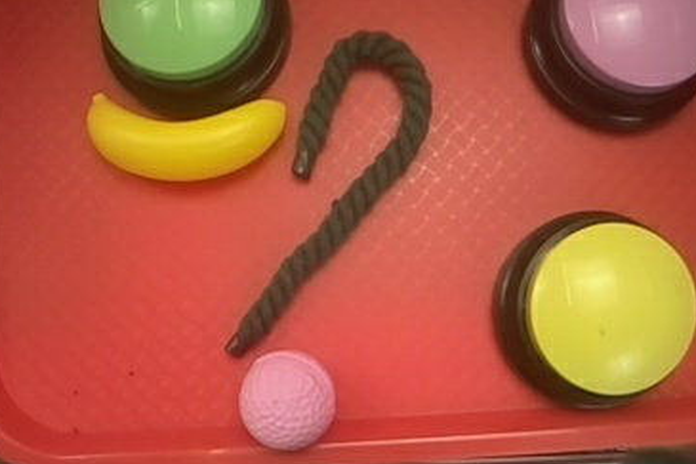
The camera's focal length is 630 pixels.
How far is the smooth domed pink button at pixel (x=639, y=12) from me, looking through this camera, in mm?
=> Roughly 267 mm.
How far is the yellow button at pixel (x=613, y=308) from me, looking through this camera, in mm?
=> Roughly 259 mm.
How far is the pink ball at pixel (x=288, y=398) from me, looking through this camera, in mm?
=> Roughly 257 mm.
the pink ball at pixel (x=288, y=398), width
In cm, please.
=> My estimate is 4.0 cm.
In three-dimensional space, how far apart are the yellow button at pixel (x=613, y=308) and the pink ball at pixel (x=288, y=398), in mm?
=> Roughly 139 mm in a straight line.
